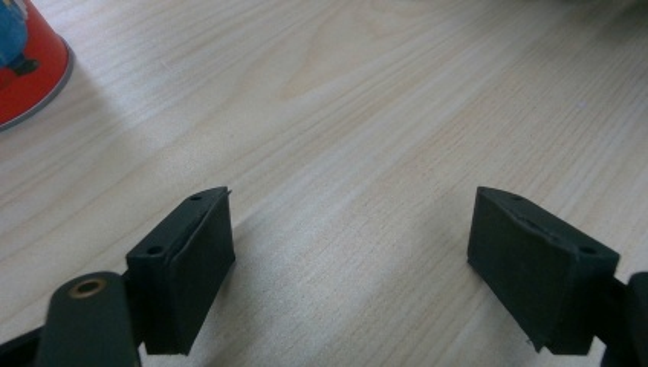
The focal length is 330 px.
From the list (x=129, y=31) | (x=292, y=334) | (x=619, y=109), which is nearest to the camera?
(x=292, y=334)

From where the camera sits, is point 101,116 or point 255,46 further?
point 255,46

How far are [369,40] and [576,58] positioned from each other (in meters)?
0.097

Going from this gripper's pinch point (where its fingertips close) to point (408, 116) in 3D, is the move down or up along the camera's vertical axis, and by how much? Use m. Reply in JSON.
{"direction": "up", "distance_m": 0.035}

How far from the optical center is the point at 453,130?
0.131 metres

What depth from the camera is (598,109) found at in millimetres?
138

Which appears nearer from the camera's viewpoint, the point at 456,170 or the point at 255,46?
the point at 456,170

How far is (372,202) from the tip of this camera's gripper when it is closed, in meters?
0.007

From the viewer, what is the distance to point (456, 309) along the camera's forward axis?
9.8cm

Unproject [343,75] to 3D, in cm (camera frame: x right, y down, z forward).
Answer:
(0.8, -4.8, 14.6)

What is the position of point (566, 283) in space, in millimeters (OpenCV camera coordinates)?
(44, 18, 60)

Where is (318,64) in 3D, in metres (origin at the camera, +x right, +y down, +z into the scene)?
(-0.003, -0.054, 0.150)

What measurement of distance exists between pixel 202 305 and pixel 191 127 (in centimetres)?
8.1

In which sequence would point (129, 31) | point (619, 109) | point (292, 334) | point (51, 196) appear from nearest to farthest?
point (292, 334)
point (51, 196)
point (619, 109)
point (129, 31)

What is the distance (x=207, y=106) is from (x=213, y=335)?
0.290ft

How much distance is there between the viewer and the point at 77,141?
0.420 feet

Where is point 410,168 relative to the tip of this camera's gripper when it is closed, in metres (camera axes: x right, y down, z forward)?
(0.022, -0.013, 0.009)

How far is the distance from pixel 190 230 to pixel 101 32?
0.481 feet

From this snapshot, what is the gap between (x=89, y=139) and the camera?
0.129 meters

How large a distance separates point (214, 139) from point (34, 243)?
67mm

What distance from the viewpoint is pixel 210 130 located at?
131 mm

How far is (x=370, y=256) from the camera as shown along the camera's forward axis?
0.106 m

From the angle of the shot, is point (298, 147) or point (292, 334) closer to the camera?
point (292, 334)

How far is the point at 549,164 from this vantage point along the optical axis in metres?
0.124

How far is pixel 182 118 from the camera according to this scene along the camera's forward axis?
134 mm

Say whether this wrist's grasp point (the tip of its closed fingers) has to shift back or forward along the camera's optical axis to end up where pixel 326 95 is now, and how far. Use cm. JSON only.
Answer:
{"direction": "forward", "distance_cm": 2.7}

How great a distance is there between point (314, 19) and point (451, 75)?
7.3 centimetres
